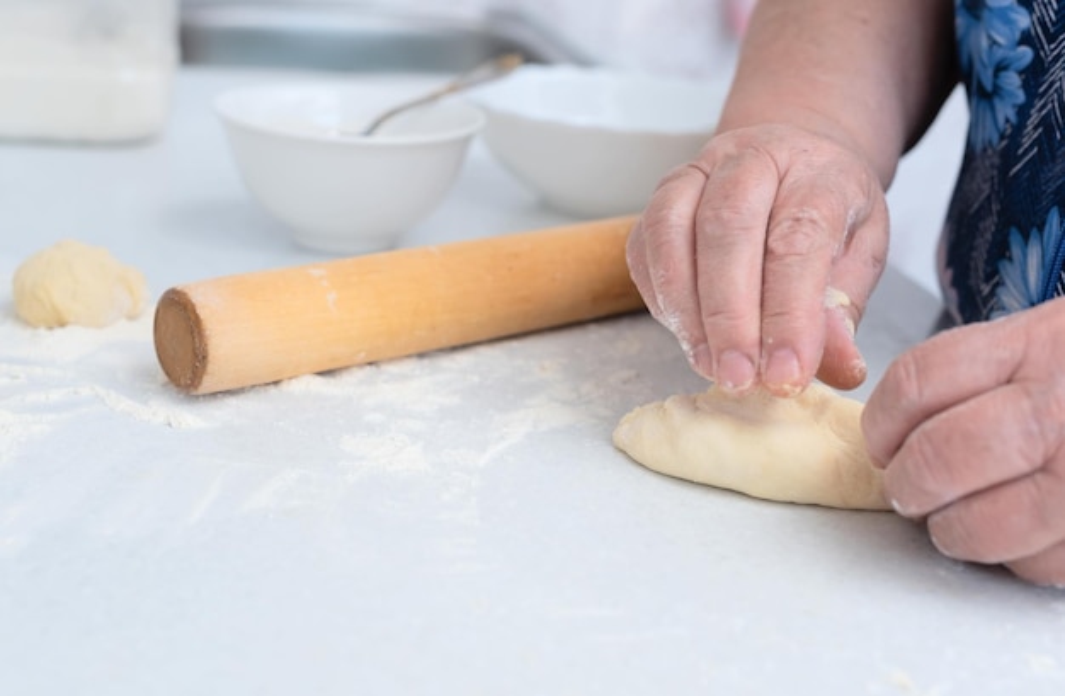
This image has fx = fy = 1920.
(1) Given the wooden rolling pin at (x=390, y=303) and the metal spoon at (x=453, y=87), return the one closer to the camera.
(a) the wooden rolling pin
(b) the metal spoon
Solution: (a) the wooden rolling pin
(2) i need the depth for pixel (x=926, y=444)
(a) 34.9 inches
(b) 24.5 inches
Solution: (b) 24.5 inches
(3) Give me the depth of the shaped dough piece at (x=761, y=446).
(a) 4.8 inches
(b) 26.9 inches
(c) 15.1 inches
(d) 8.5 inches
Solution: (b) 26.9 inches
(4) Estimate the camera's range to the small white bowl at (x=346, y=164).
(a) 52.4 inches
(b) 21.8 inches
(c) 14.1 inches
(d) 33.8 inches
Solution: (d) 33.8 inches
